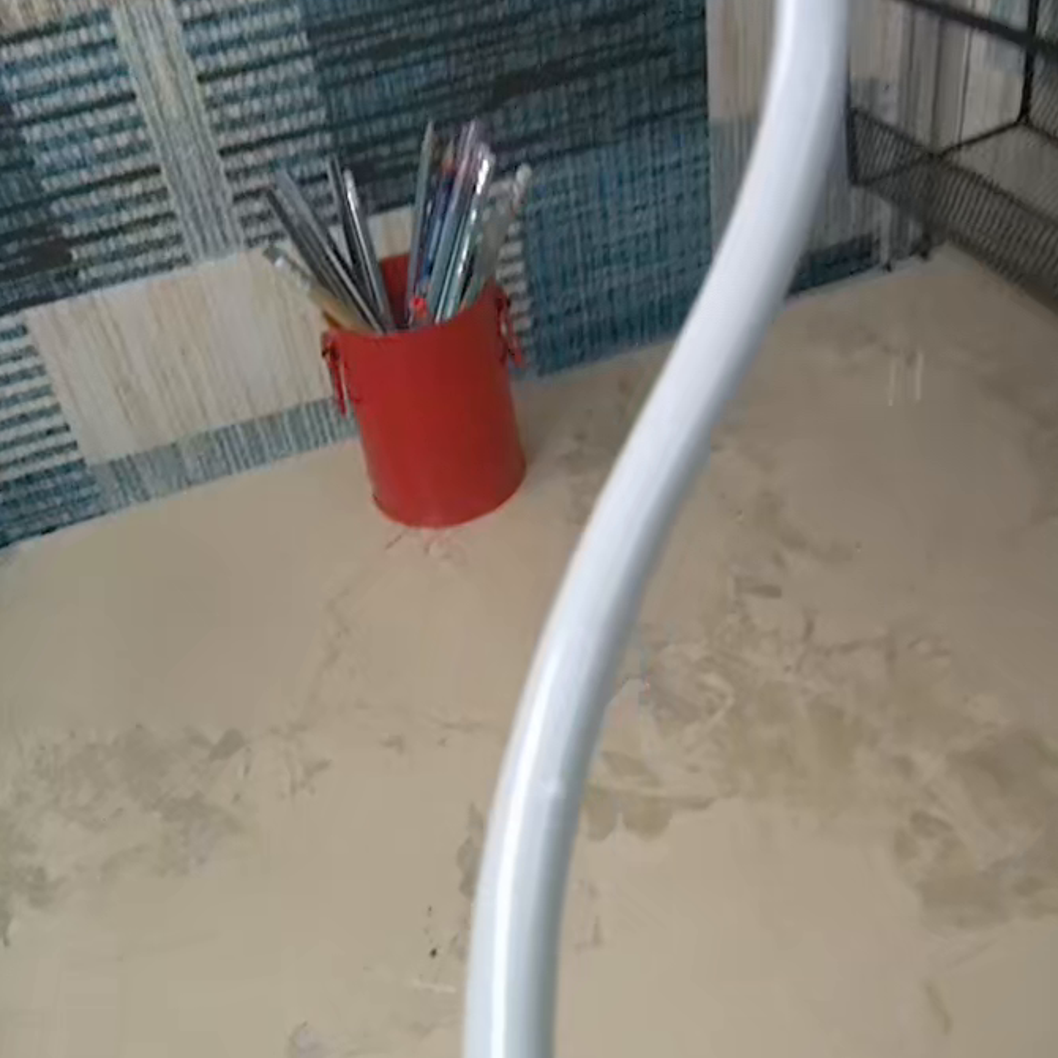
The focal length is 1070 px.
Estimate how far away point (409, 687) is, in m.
0.515
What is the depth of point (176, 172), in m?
0.651
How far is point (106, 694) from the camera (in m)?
0.548
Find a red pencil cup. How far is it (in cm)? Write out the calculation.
Pixel: (420, 382)
Edge pixels: (414, 329), (467, 521)
Apparent span = √((467 - 414)² + (521 - 329)²) = 199 px
Physical span ≈ 10.9 cm
Distance = focal length × physical span / apparent span = 1070 × 10.9 / 199 = 58.6 cm
